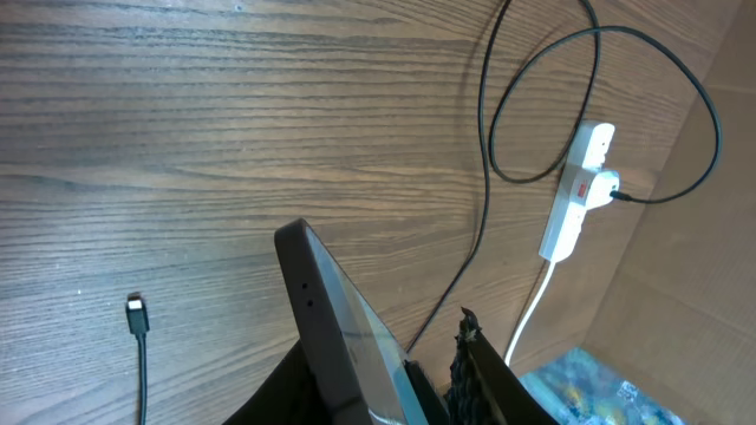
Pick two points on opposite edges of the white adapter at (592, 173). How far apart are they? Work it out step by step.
True size ≈ 20.4 cm
Edge pixels: (567, 257), (608, 122)
Apparent size = √((608 - 567)² + (257 - 122)²) = 141 px
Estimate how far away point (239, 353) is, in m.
0.34
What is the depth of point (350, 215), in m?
0.34
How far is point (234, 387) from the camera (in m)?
0.35
